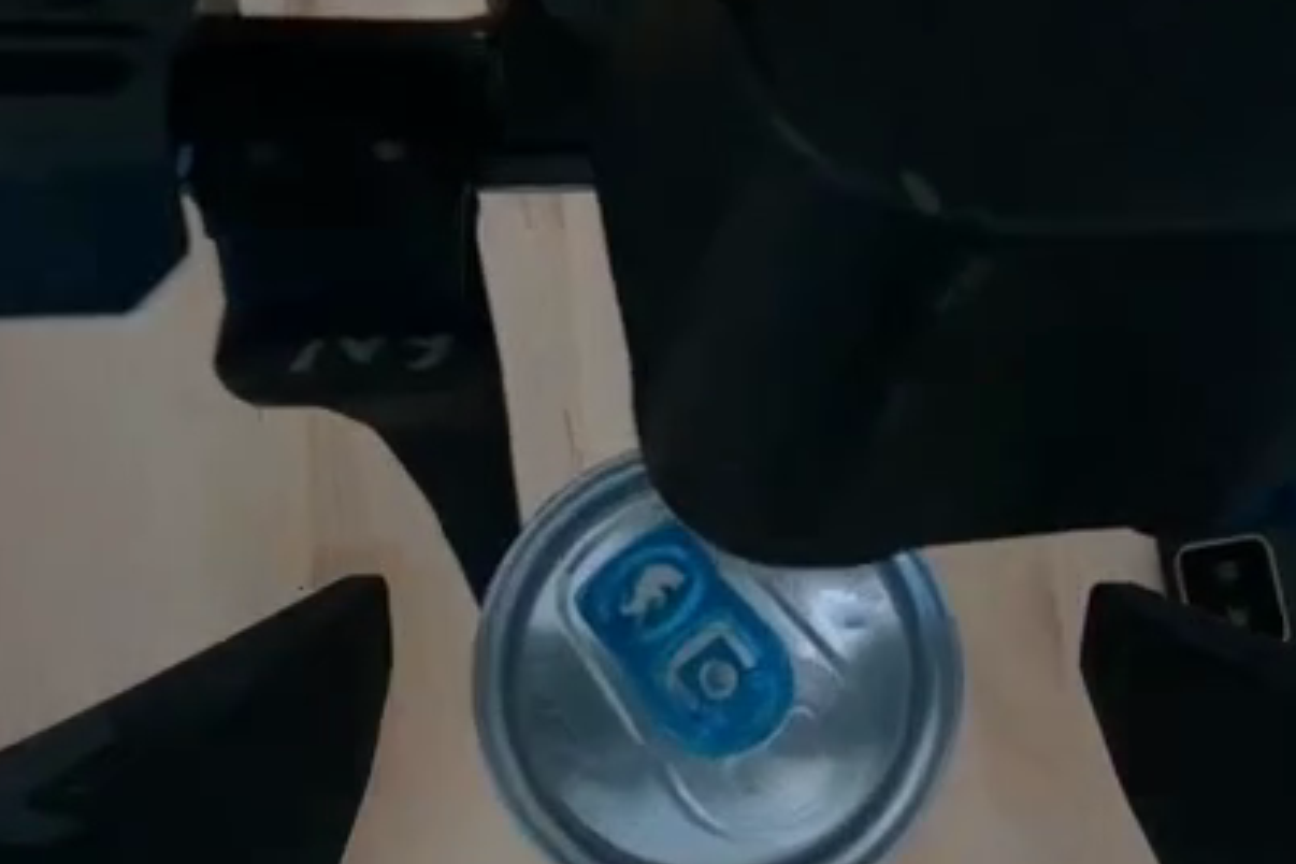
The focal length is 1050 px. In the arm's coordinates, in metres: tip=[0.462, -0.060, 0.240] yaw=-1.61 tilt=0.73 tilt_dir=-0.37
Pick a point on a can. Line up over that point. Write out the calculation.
Can: pixel (720, 694)
Going straight down, the gripper lands at: (768, 640)
Error right in the picture: about -0.003 m
Error up in the picture: about -0.005 m
Picture right, in the arm's axes = (cos(yaw), sin(yaw)) = (cos(-1.61), sin(-1.61)) = (-0.039, -0.999)
Picture up, in the arm's axes = (-sin(yaw), cos(yaw)) = (0.999, -0.039)
Move = error right * picture right + error up * picture up = -0.003 * (-0.039, -0.999) + (-0.005) * (0.999, -0.039) = (-0.005, 0.003) m
Goal = tip + move = (0.462, -0.060) + (-0.005, 0.003) = (0.457, -0.057) m
Length of the move = sqrt((-0.005)^2 + 0.003^2) = 0.006 m
Lined up before the move (within 0.02 m)? 0.006 < 0.02, so yes
